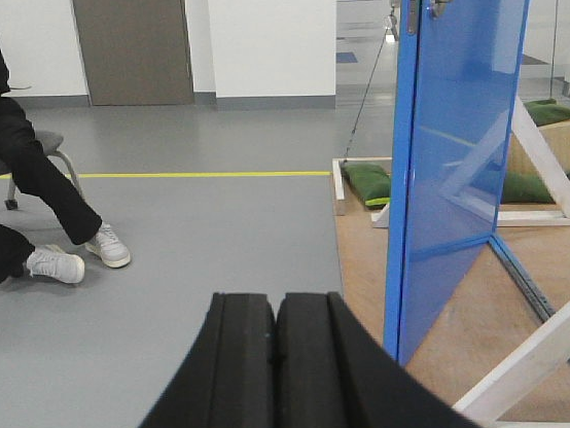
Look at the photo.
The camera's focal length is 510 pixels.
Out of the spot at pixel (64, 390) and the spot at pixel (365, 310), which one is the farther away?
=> The spot at pixel (365, 310).
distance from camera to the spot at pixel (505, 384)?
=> 1.08m.
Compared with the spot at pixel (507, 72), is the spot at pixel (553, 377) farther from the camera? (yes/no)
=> No.
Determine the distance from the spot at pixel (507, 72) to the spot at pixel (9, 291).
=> 1.85m.
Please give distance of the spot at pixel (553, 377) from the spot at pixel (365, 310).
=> 0.53m.
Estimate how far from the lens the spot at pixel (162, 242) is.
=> 2.12m.
